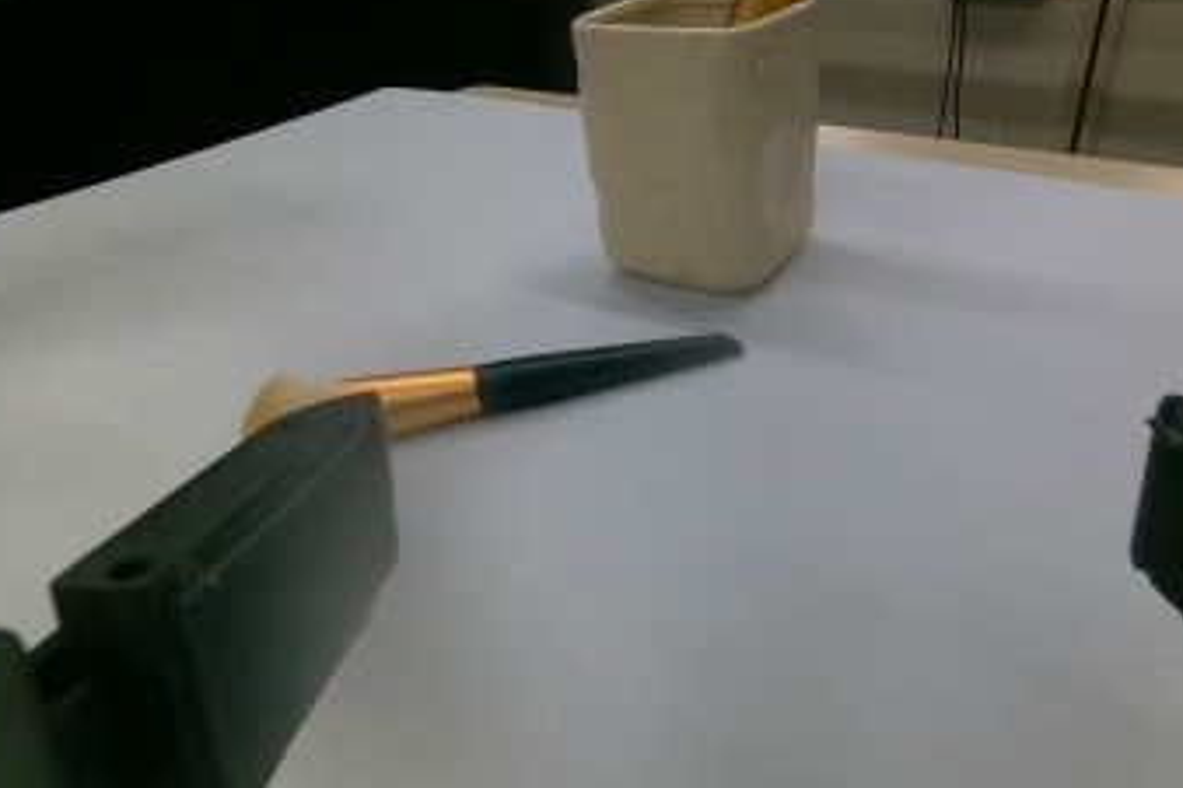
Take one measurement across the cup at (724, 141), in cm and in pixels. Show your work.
Physical span ≈ 9.4 cm
Edges: (589, 141), (813, 141)
Apparent span = 813 - 589 = 224 px
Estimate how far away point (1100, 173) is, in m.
0.464
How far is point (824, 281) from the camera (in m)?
0.333
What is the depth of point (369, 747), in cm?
17.2
